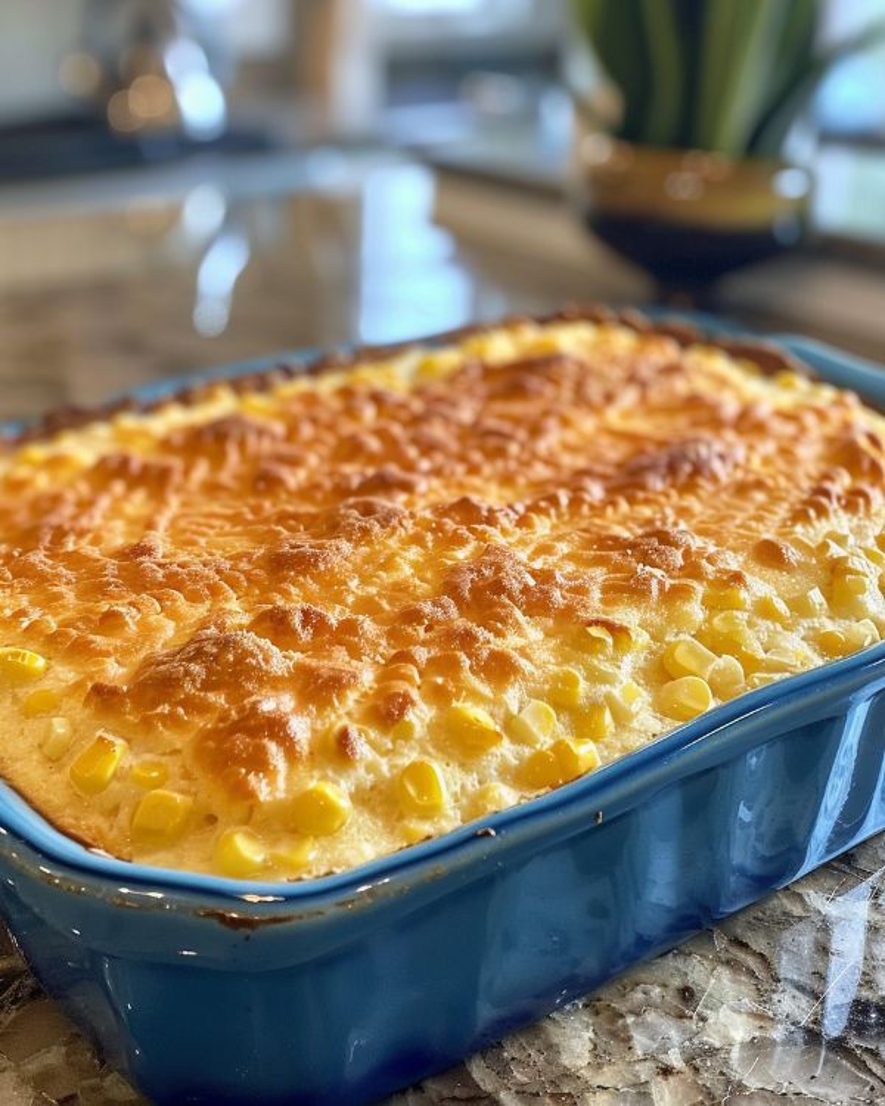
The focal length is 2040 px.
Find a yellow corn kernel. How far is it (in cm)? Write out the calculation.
Pixel: (559, 764)
Opposite edges: (521, 776), (596, 751)
Apparent span = sqrt((596 - 521)^2 + (776 - 751)^2) = 79 px
Physical span ≈ 1.2 cm
Distance = focal length * physical span / apparent span = 2040 * 1.2 / 79 = 31.0 cm
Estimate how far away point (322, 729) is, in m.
0.309
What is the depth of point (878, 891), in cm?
34.5
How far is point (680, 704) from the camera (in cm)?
32.5
